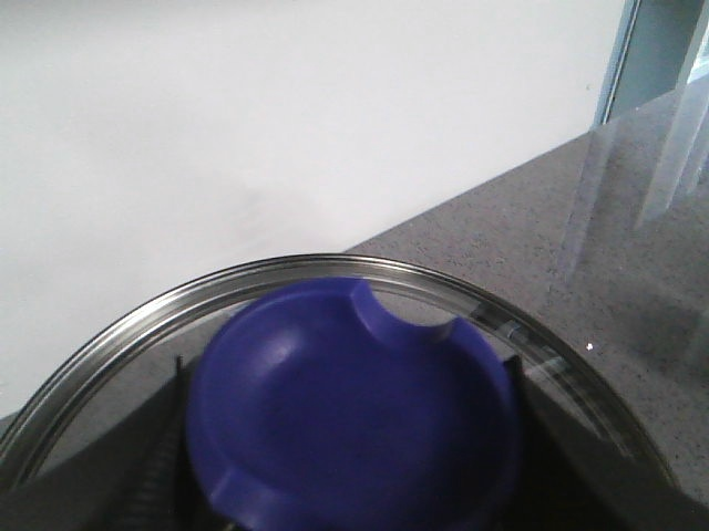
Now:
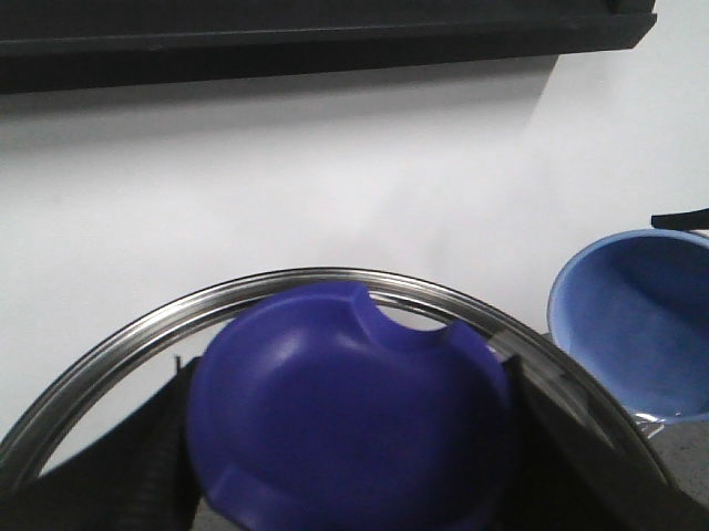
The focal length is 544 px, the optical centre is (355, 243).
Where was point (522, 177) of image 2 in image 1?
[345, 49]
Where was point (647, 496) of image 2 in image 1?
on the gripper
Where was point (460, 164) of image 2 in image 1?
[264, 34]
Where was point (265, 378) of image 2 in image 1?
on the gripper
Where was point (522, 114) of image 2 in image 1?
out of view
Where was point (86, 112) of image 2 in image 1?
out of view
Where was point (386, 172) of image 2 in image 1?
[165, 48]
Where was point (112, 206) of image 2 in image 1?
out of view
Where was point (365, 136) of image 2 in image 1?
[122, 0]
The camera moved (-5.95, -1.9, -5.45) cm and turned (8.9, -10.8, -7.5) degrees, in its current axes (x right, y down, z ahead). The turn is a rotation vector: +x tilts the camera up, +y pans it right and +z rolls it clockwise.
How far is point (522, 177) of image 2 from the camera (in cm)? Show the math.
Same point in image 1: (345, 49)
Lens distortion: small
Without the rotation = (345, 49) rotated by (-8.9, 10.8, 7.5) degrees = (466, 144)
Disparity in x = 466 - 522 = -56 px
Pixels from centre = 466 - 355 = 111 px
Depth = (focal length * move right - pixels from centre * move ahead) / disparity = (544 * (-5.95) - 111 * (-5.45)) / (-56) = (-3236.8 - (-604.95)) / (-56) = -2631.85 / (-56) = 47.0 cm
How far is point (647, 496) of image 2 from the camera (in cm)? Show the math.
Same point in image 1: it moves with the camera, so can't triangulate
Depth by eye: about 6.8 cm
